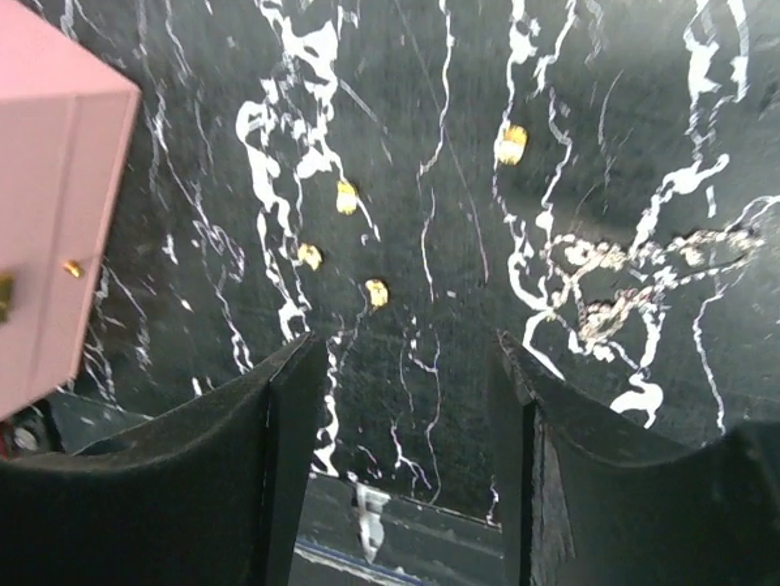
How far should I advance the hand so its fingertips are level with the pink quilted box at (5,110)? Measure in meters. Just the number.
0.120
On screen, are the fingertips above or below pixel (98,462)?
above
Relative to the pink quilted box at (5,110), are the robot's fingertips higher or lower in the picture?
lower
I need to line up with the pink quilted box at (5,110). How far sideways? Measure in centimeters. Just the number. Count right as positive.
-16.5
